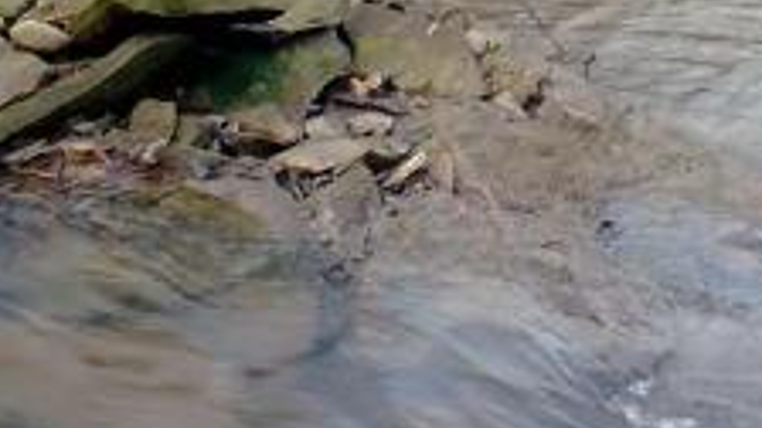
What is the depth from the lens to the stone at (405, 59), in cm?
524.2
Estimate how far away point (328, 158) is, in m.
4.844
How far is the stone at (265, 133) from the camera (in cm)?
493.8
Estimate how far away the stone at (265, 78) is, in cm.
508.2
